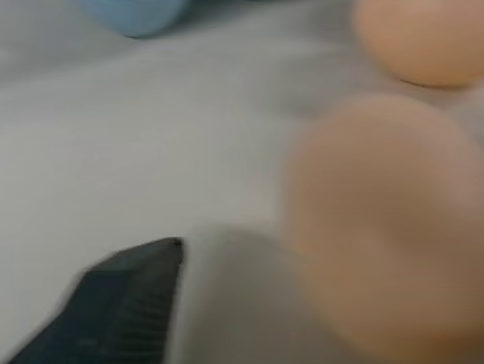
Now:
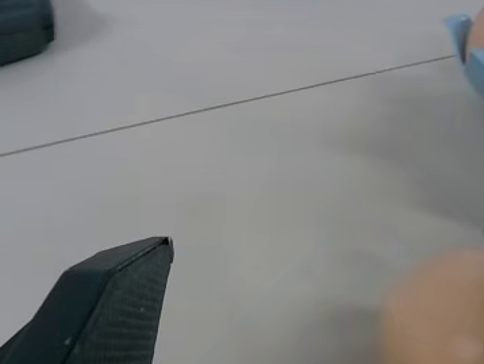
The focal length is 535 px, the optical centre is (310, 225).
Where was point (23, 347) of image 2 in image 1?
on the gripper
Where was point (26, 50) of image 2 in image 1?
out of view
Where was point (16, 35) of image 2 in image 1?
out of view
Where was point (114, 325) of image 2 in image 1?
on the gripper
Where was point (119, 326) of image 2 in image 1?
on the gripper
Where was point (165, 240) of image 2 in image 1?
on the gripper
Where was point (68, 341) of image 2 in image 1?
on the gripper
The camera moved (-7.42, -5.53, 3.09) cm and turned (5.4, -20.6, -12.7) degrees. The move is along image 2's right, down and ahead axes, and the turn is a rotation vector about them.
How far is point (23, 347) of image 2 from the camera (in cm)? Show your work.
Match in image 1: it moves with the camera, so can't triangulate
Estimated depth ≈ 6.3 cm
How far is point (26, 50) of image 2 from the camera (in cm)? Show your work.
Match in image 1: out of view, so can't triangulate
Estimated depth ≈ 31.9 cm
